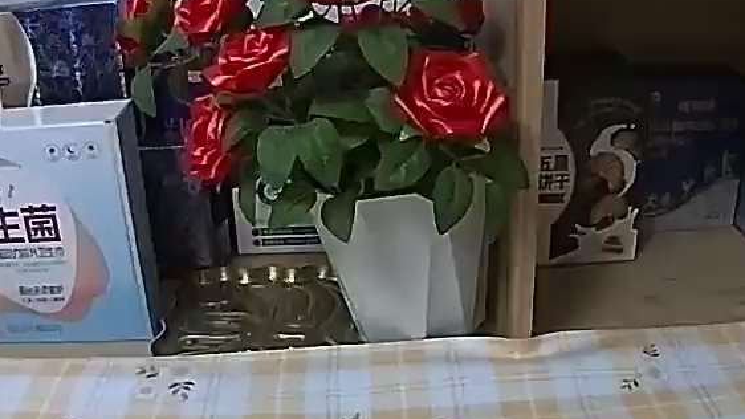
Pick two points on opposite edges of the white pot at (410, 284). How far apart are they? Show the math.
Physical size ≈ 13.5 cm
Edge pixels: (337, 277), (487, 255)
Apparent size = √((487 − 337)² + (277 − 255)²) = 152 px
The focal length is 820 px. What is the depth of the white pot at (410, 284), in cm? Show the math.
Distance from the camera = focal length × physical size / apparent size = 820 × 13.5 / 152 = 72.8 cm
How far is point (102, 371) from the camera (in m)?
0.694
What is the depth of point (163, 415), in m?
0.639
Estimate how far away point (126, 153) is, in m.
0.733
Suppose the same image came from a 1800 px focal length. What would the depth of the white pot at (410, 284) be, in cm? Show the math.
Distance from the camera = focal length × physical size / apparent size = 1800 × 13.5 / 152 = 159.9 cm
